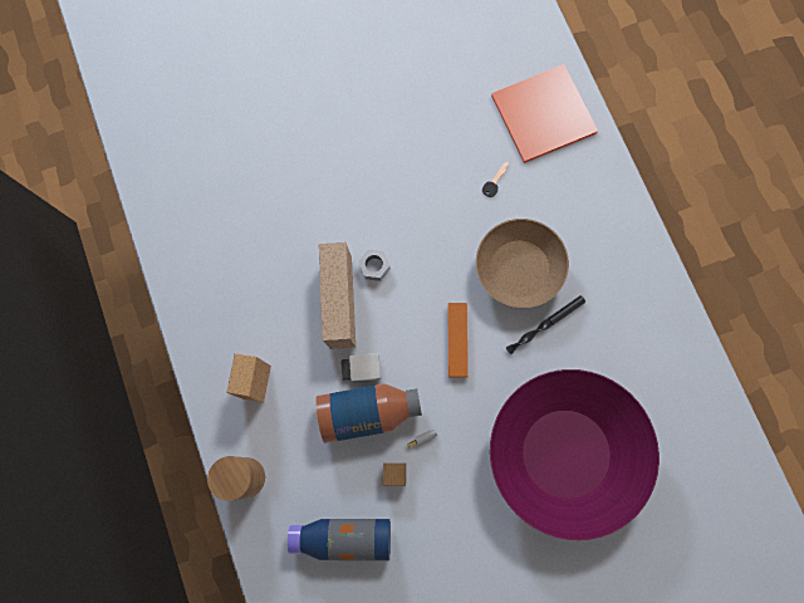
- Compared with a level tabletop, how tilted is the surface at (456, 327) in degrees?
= 0
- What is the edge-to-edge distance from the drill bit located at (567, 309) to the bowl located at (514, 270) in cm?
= 2.3
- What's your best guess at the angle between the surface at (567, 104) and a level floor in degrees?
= 0
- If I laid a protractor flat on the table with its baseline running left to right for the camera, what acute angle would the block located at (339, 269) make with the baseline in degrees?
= 87
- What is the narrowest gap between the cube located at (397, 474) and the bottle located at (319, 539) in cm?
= 3.5
